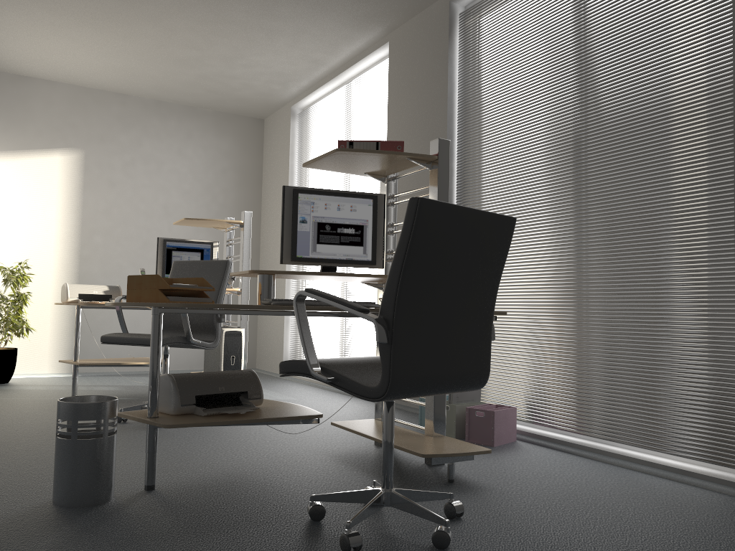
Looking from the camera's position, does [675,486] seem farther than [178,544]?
Yes

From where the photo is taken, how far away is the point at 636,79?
3214mm

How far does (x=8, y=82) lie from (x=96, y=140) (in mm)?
943

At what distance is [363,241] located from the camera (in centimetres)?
313

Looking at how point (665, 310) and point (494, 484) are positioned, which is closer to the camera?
point (494, 484)

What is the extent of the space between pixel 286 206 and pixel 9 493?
1.63 m

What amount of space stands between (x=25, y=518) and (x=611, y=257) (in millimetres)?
2820

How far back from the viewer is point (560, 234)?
3.59 m

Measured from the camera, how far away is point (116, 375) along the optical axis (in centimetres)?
658

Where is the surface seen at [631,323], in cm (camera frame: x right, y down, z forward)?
(131, 24, 317)

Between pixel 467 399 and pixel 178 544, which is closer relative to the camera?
pixel 178 544

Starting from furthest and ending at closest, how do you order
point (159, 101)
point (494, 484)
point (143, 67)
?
1. point (159, 101)
2. point (143, 67)
3. point (494, 484)

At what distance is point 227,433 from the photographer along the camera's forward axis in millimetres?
3652

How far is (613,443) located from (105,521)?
2.46m

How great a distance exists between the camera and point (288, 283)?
6831mm

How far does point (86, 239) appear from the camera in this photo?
259 inches

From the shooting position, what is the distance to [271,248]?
721 cm

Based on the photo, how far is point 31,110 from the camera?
6.37 meters

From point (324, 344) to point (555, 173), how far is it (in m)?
3.34

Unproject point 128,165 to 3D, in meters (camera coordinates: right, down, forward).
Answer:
(-2.56, -1.18, 6.82)

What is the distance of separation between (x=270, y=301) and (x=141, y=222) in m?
4.89

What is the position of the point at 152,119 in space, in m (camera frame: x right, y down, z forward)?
(-2.35, -1.71, 6.96)

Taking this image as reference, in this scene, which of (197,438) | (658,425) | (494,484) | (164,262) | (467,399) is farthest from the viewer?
(164,262)
